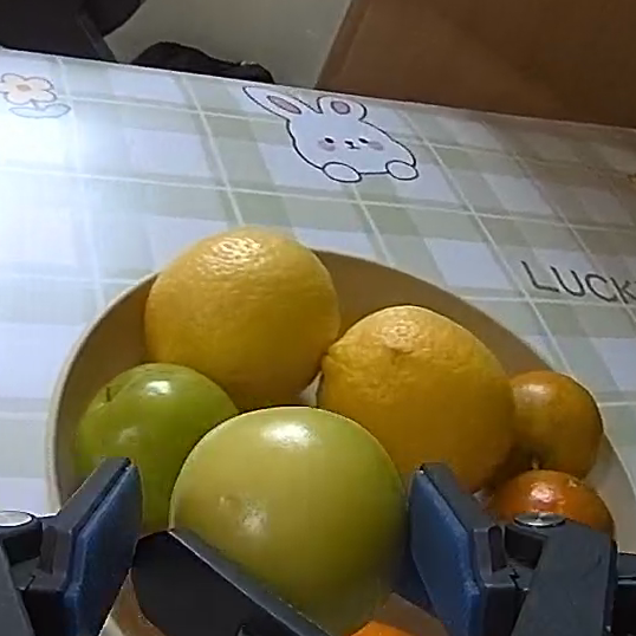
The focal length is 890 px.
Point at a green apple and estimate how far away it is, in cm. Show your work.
Position in the image: (299, 494)
Endpoints: (206, 435), (398, 564)
Apparent size = √((398 - 206)² + (564 - 435)²) = 231 px
Actual size ≈ 4.0 cm
Depth = focal length × actual size / apparent size = 890 × 4.0 / 231 = 15.4 cm
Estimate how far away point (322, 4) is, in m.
1.291
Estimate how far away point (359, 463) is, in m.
0.149
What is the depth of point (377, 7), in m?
0.622
